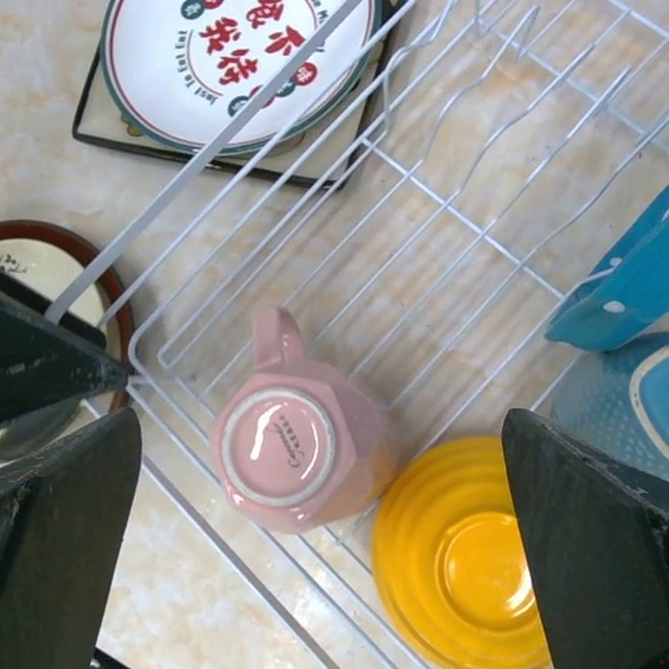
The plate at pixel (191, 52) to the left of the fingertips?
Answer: Yes
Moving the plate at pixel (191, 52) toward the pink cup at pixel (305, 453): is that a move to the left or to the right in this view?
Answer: right
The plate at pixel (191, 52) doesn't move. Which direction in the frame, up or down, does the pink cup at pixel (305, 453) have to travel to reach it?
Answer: up
